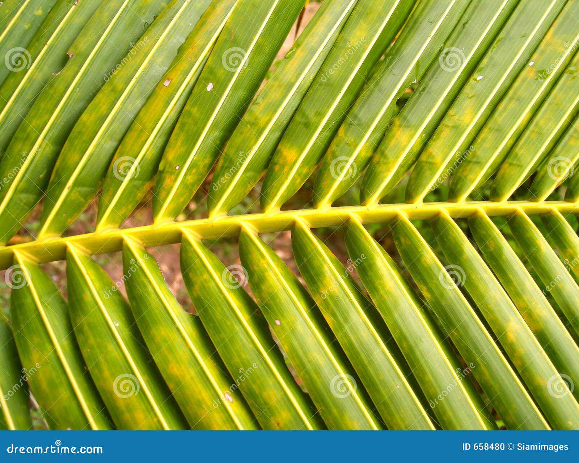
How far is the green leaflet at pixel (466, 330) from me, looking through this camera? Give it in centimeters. Roughly 33.7 centimeters from the viewpoint.
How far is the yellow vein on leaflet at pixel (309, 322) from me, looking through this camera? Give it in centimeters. Roughly 32.8 centimeters from the viewpoint.
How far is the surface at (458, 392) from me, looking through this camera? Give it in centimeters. Roughly 32.8 centimeters from the viewpoint.
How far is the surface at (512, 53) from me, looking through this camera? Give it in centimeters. Roughly 35.7 centimeters from the viewpoint.
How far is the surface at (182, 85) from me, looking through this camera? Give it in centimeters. Roughly 34.3 centimeters from the viewpoint.
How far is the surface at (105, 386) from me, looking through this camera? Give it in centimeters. Roughly 31.5 centimeters from the viewpoint.
